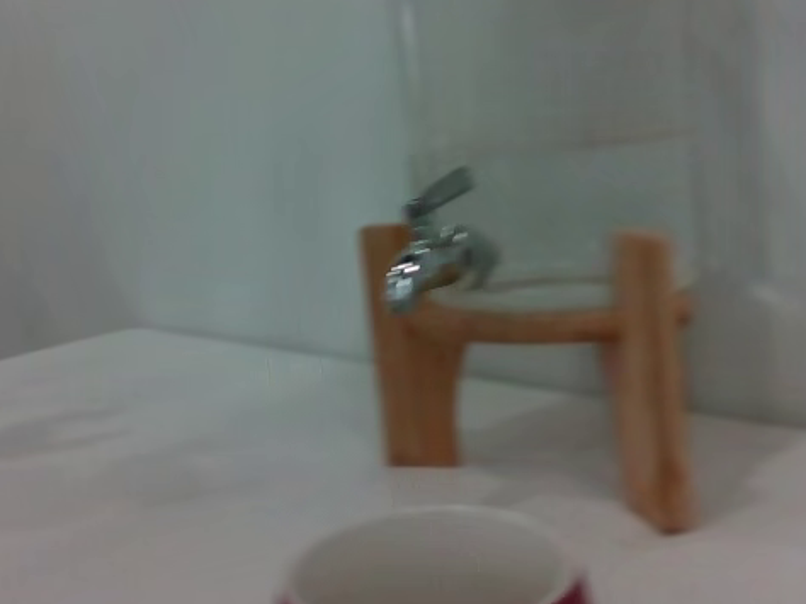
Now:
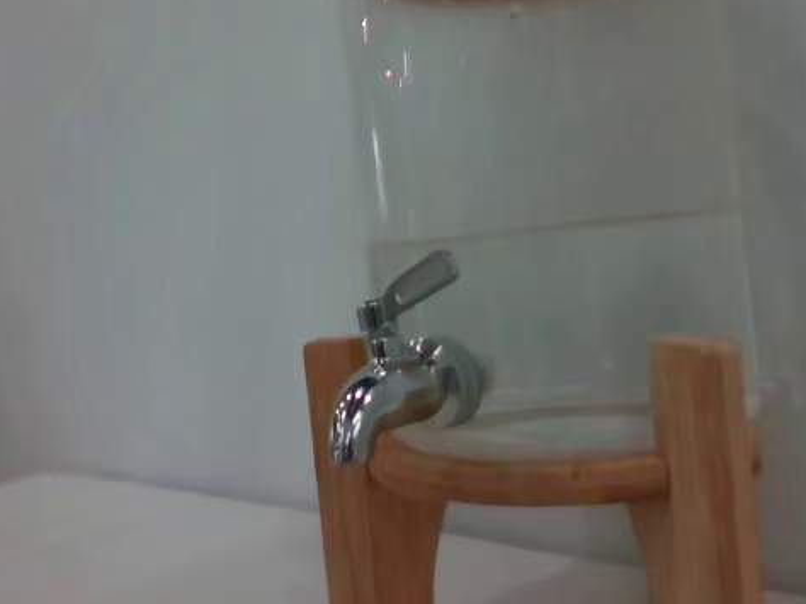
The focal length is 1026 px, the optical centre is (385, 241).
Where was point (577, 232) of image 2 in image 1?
[562, 151]
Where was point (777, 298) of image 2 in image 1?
[724, 193]
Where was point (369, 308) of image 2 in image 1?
[413, 205]
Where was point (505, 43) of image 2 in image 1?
[512, 11]
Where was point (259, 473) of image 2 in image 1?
[309, 330]
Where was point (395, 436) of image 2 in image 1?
[429, 295]
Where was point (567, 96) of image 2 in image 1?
[557, 51]
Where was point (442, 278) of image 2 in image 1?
[464, 187]
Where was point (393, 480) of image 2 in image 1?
[427, 328]
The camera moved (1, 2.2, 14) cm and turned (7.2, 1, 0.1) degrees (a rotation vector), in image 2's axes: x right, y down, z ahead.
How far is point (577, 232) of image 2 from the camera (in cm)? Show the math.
Match in image 1: (562, 151)
Lens distortion: small
Without the rotation = (562, 151) rotated by (-7.2, -1, -0.1) degrees = (543, 280)
Parallax in y = 280 - 232 = 48 px
Pixels from centre = 280 - 241 = 39 px
Depth = (focal length · move down - pixels from centre · move ahead) / parallax = (1026 · 2.2 - 39 · 14) / 48 = (2257.2 - 546) / 48 = 1711.2 / 48 = 35.6 cm
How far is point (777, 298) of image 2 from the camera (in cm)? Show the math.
Match in image 1: (724, 193)
Lens distortion: small
Without the rotation = (724, 193) rotated by (-7.2, -1, -0.1) degrees = (705, 321)
Parallax in x = 705 - 777 = -72 px
Pixels from centre = 705 - 385 = 320 px
Depth = (focal length · move right - pixels from centre · move ahead) / parallax = (1026 · 1 - 320 · 14) / (-72) = (1026 - 4480) / (-72) = -3454 / (-72) = 48.0 cm
